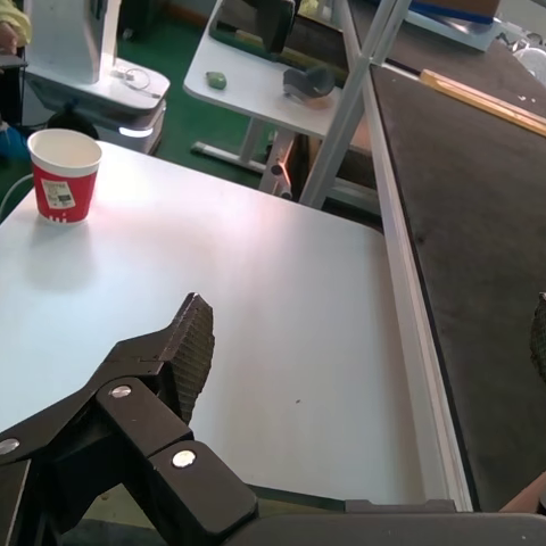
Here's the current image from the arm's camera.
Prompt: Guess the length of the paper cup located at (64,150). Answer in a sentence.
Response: That's around 5 inches.

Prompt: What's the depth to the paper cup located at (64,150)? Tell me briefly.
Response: 24 inches.

